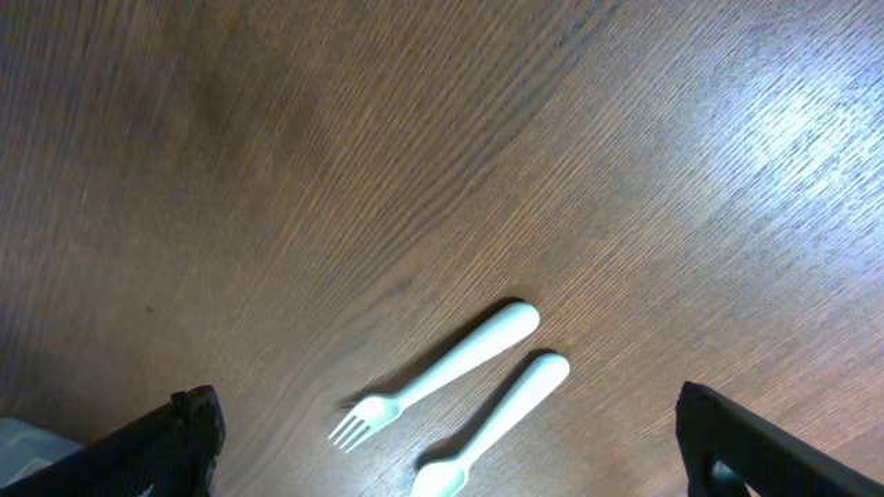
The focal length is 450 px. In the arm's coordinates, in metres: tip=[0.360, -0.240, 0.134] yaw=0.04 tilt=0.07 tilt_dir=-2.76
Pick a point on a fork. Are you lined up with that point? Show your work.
Fork: at (511, 325)
Going straight down, the gripper lands at: (457, 193)
Offset right in the picture ≈ 0.031 m
Offset up in the picture ≈ -0.072 m
Picture right, in the arm's axes = (cos(yaw), sin(yaw)) = (cos(0.04), sin(0.04)) = (0.999, 0.040)
Picture up, in the arm's axes = (-sin(yaw), cos(yaw)) = (-0.040, 0.999)
Move = offset right * picture right + offset up * picture up = 0.031 * (0.999, 0.040) + (-0.072) * (-0.040, 0.999) = (0.034, -0.071) m
New position = tip + move = (0.360, -0.240) + (0.034, -0.071) = (0.394, -0.311) m
Length of the move = sqrt(0.034^2 + (-0.071)^2) = 0.079 m
Lined up (within 0.02 m)? 0.079 >= 0.02, so no
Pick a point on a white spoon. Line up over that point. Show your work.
White spoon: at (452, 468)
Going straight down, the gripper lands at: (457, 193)
Offset right in the picture ≈ 0.000 m
Offset up in the picture ≈ -0.194 m
Picture right, in the arm's axes = (cos(yaw), sin(yaw)) = (cos(0.04), sin(0.04)) = (0.999, 0.040)
Picture up, in the arm's axes = (-sin(yaw), cos(yaw)) = (-0.040, 0.999)
Move = offset right * picture right + offset up * picture up = 0.000 * (0.999, 0.040) + (-0.194) * (-0.040, 0.999) = (0.008, -0.194) m
New position = tip + move = (0.360, -0.240) + (0.008, -0.194) = (0.368, -0.434) m
Length of the move = sqrt(0.008^2 + (-0.194)^2) = 0.194 m
Lined up before the move (within 0.02 m)? 0.194 >= 0.02, so no
